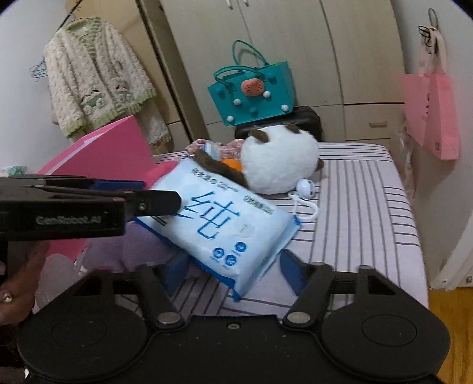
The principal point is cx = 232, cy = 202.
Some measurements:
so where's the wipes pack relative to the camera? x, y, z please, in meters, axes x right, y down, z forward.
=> [0.001, 0.014, 0.155]
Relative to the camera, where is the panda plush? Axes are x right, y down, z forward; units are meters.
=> [0.045, -0.042, 0.198]
